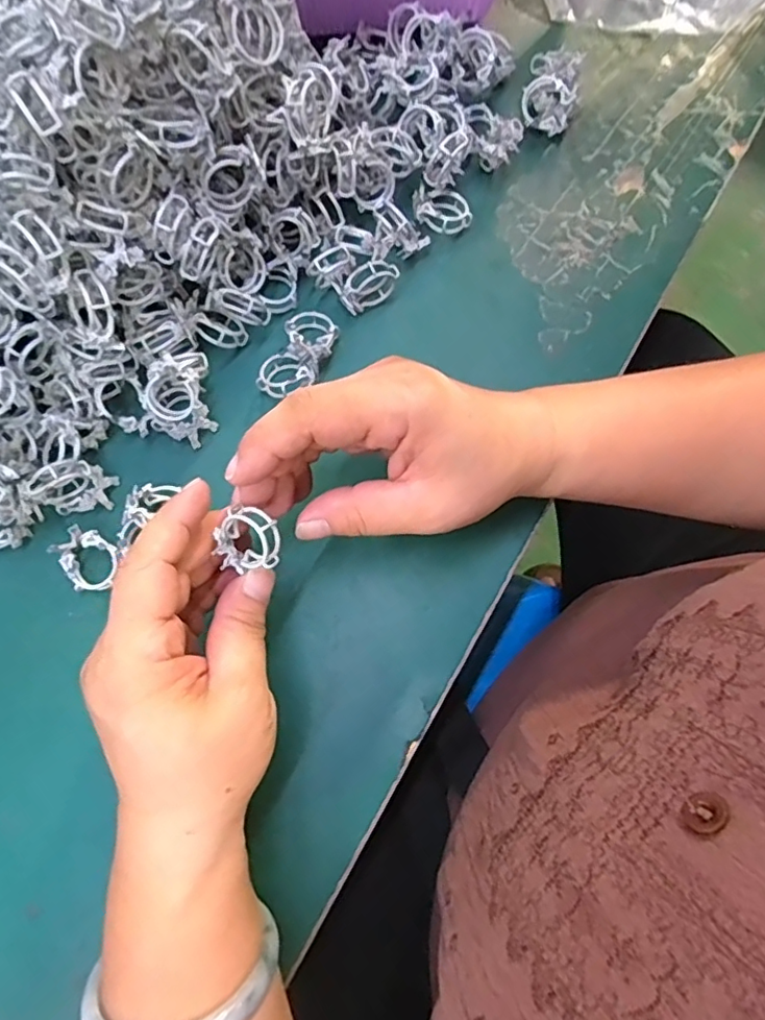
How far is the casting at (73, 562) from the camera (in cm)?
28.2
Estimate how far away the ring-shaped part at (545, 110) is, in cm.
33.4
